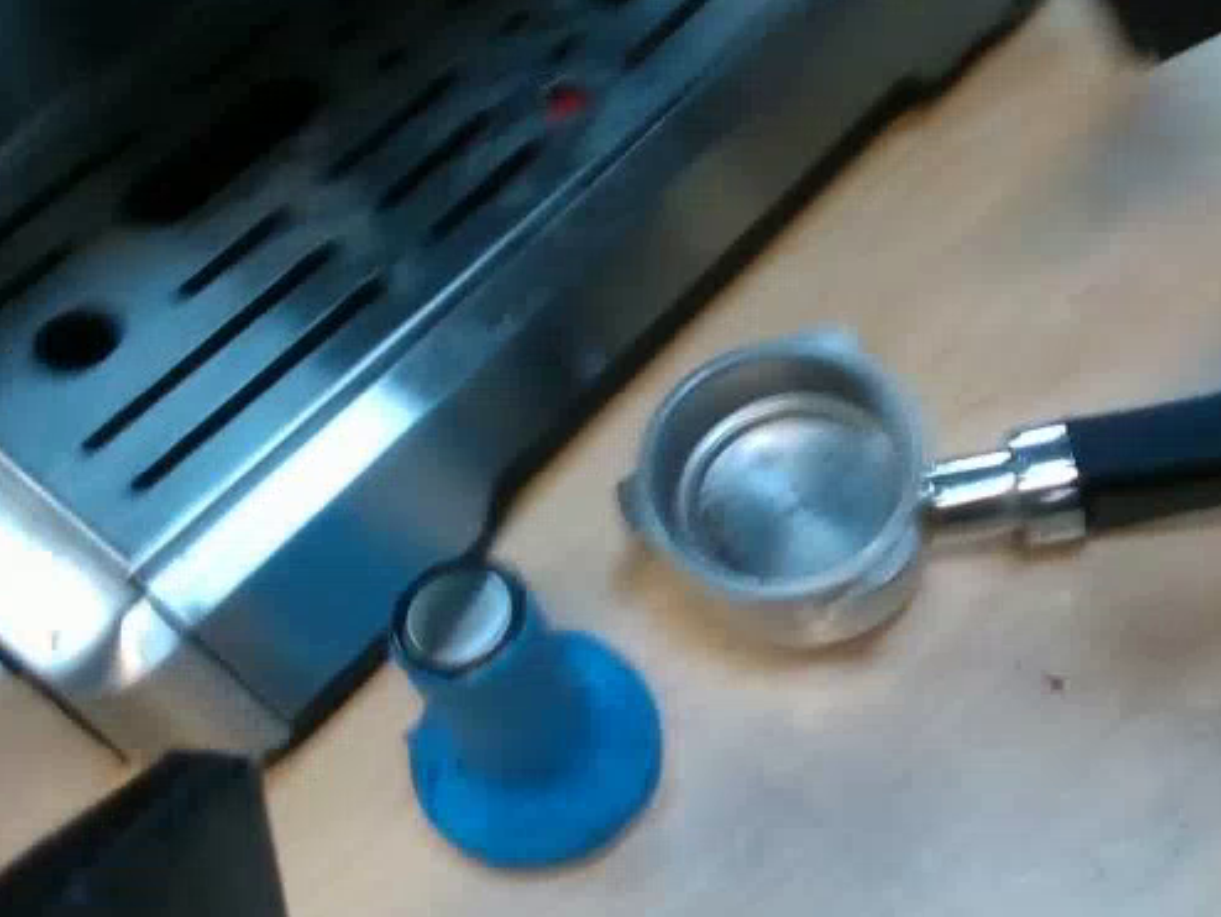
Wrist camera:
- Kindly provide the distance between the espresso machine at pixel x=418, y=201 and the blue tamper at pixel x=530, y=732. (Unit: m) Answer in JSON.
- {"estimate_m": 0.123}
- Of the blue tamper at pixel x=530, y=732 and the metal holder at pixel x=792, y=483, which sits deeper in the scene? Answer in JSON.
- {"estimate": "metal holder"}
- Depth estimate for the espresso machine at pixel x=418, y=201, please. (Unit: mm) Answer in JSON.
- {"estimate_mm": 324}
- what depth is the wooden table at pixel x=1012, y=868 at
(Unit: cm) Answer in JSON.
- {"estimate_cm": 29.6}
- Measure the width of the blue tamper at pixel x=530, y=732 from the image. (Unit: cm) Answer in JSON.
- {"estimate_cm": 4.8}
